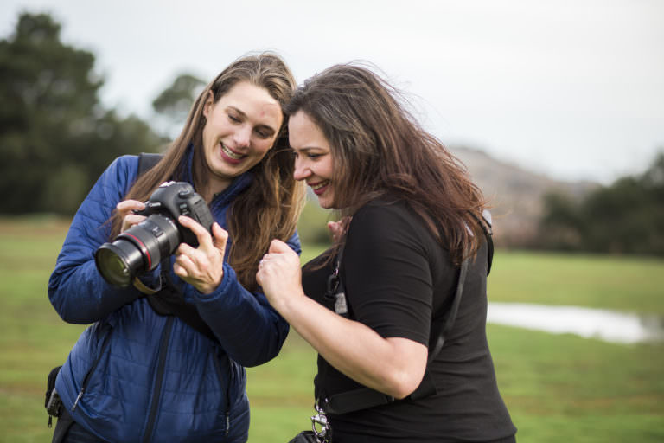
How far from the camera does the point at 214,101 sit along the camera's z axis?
269 cm

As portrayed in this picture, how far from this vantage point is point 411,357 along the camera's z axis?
5.31 ft

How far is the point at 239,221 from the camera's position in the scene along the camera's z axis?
8.54 ft

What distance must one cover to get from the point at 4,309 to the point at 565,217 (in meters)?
41.2

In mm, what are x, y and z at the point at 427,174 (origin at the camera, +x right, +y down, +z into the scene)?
(284, -140, 1871)

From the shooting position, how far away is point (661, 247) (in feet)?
145

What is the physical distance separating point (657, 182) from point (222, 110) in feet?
174

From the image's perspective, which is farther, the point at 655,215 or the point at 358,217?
the point at 655,215

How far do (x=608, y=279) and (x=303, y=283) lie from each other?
88.2 feet

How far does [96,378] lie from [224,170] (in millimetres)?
932

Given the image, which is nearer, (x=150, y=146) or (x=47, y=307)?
(x=47, y=307)

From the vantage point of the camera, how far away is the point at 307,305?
173 cm

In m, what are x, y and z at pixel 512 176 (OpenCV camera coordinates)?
(22.57, -5.68, 78.81)

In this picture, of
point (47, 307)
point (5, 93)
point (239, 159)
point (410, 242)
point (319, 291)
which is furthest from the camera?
point (5, 93)

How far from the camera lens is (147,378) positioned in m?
2.20

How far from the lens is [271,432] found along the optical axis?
18.8ft

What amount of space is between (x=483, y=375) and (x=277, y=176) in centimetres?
133

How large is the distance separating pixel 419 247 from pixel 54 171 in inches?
1779

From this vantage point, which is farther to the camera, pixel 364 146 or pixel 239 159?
pixel 239 159

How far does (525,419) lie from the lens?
22.9ft

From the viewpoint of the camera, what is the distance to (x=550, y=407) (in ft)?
26.6

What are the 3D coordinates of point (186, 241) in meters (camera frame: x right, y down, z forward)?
(-0.48, 0.07, 2.09)

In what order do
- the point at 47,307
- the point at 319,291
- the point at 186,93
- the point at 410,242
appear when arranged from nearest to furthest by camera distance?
the point at 410,242, the point at 319,291, the point at 47,307, the point at 186,93
